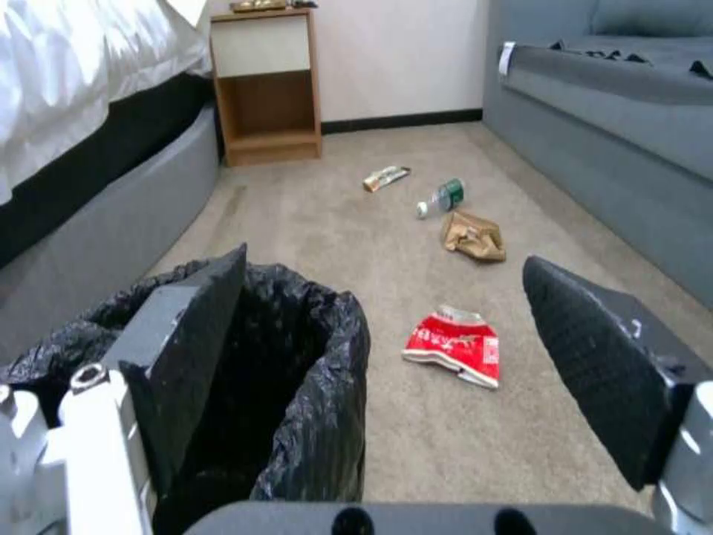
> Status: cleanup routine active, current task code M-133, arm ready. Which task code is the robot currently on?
The current task code is M-133.
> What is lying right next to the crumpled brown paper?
A clear plastic bottle with a green label is lying next to it.
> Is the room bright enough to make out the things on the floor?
Yes, the room is well lit and the things on the floor are easy to see.
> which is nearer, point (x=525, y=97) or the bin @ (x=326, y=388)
The bin @ (x=326, y=388).
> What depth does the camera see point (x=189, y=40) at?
Depth: 115 centimeters.
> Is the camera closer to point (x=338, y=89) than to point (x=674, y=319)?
No
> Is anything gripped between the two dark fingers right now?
No, the gripper's fingers are open and nothing is held between them.
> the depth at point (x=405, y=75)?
Maybe 177 centimeters.
